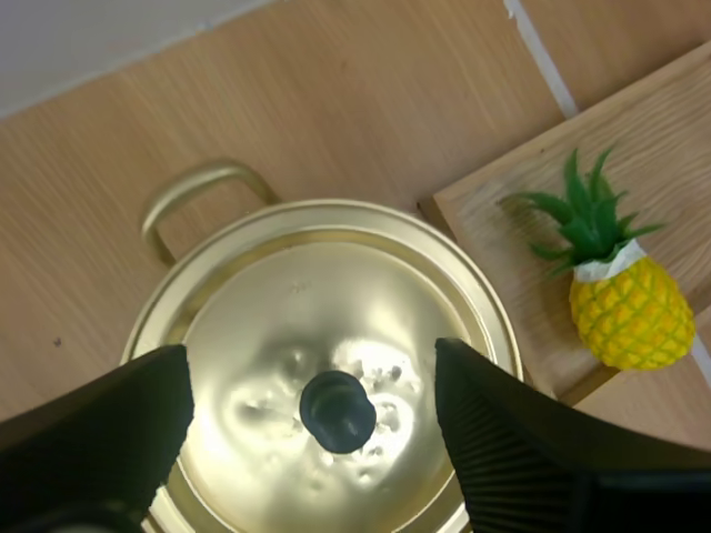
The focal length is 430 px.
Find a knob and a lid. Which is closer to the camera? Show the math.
Knob: pixel (339, 412), depth ≈ 15.1 cm
Lid: pixel (323, 345), depth ≈ 17.8 cm
Depths: 15.1 < 17.8
Answer: knob
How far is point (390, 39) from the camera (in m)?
0.27
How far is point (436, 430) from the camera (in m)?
0.19
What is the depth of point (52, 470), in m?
0.07
